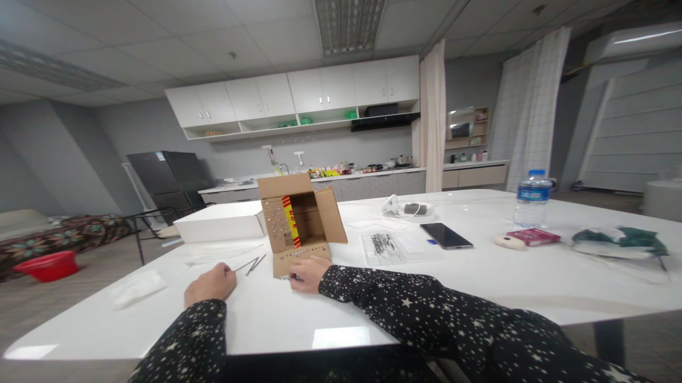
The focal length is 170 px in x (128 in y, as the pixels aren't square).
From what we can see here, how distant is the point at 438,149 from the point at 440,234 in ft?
6.467

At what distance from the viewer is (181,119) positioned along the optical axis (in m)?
2.339

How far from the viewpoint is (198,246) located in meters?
0.684

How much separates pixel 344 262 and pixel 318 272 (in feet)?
0.371

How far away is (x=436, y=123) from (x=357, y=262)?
224.2 cm

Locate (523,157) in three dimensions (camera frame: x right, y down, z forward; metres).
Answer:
(2.501, -0.661, 2.297)

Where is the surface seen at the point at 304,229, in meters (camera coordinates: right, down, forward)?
(-0.131, 0.171, 0.598)

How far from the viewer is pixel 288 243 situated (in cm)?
47.2

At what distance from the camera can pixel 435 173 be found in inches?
84.70

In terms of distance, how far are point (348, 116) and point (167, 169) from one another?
111.13 inches

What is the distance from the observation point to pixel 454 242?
1.567 ft

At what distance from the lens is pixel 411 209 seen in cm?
65.3

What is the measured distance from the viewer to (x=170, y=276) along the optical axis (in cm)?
48.0

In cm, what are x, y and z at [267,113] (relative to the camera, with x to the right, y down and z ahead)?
(-97.8, -141.8, 222.6)

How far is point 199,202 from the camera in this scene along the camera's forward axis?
2775mm

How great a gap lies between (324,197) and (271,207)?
16.1 cm

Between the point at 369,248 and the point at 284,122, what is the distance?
278.1cm

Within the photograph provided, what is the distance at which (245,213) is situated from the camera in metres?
0.659
